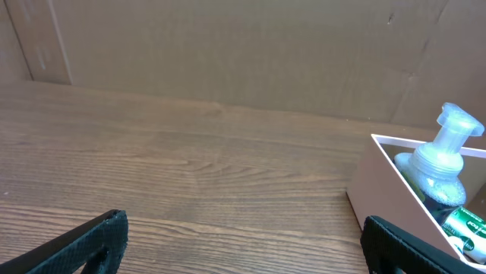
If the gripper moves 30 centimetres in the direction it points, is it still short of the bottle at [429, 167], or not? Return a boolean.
False
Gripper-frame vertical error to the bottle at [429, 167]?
Move the gripper 6.4 centimetres down.
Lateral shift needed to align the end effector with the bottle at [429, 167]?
18.8 centimetres to the right, more or less.
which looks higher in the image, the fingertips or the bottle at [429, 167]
In the image, the bottle at [429, 167] appears higher than the fingertips.
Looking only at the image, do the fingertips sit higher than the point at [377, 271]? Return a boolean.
True.
